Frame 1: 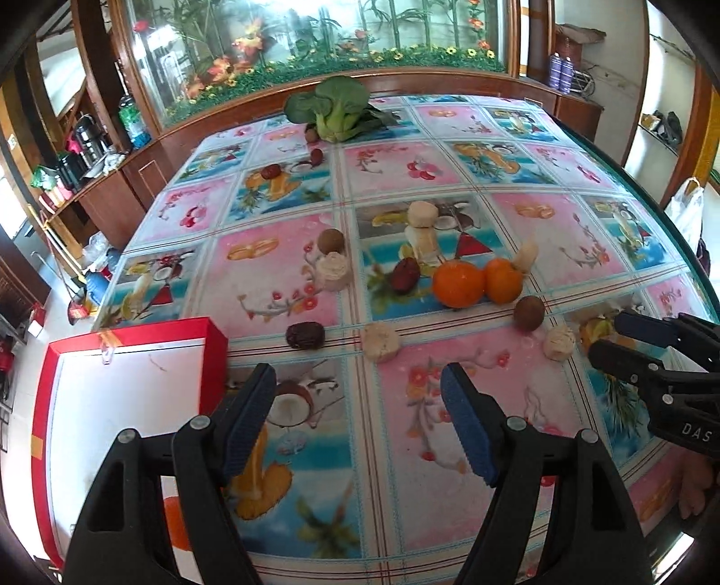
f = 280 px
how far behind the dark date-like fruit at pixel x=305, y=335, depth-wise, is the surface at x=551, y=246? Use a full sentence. The extra depth of the surface at x=551, y=246 over the dark date-like fruit at pixel x=305, y=335 is 3.5 cm.
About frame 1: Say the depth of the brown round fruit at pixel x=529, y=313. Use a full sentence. The brown round fruit at pixel x=529, y=313 lies at roughly 15.4 cm from the camera.
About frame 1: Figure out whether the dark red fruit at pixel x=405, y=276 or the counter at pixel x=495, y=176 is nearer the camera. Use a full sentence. Between the counter at pixel x=495, y=176 and the dark red fruit at pixel x=405, y=276, the one that comes first in depth is the dark red fruit.
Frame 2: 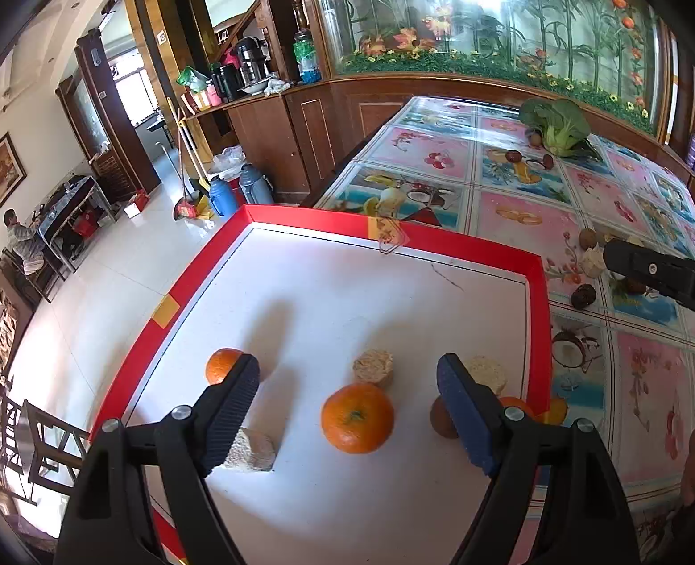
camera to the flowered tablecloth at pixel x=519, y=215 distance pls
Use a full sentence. Along the camera's viewing axis, the flowered tablecloth at pixel x=519, y=215 is 23.9 cm out.
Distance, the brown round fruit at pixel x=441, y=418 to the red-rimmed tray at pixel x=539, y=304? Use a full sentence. Measured point to point, the brown round fruit at pixel x=441, y=418 and the red-rimmed tray at pixel x=539, y=304 are 10.0 cm apart.
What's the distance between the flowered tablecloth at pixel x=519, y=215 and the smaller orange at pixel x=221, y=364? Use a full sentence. Going straight from the flowered tablecloth at pixel x=519, y=215 to the smaller orange at pixel x=221, y=364 covers 29.3 cm.
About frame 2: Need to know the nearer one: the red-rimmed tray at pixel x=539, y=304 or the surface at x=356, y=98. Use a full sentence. Of the red-rimmed tray at pixel x=539, y=304 and the surface at x=356, y=98, the shallower in depth is the red-rimmed tray at pixel x=539, y=304.
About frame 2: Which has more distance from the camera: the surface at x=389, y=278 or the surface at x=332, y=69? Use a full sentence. Checking the surface at x=332, y=69 against the surface at x=389, y=278, the farther from the camera turns out to be the surface at x=332, y=69.
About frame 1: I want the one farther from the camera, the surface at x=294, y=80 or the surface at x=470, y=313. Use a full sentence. Ranking the surface at x=294, y=80 and the surface at x=470, y=313 by depth, the farther comes out as the surface at x=294, y=80.
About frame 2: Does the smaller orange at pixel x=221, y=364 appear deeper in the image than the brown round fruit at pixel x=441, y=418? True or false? true
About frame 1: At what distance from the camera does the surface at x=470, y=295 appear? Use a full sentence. Seen from the camera, the surface at x=470, y=295 lies at a depth of 16.6 cm.
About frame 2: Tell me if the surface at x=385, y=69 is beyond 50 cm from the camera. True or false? true
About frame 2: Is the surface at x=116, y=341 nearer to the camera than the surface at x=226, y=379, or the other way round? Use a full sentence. Between the surface at x=226, y=379 and the surface at x=116, y=341, the one more in the foreground is the surface at x=226, y=379.
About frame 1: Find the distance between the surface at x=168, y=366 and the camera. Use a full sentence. The camera is separated from the surface at x=168, y=366 by 16.8 cm.
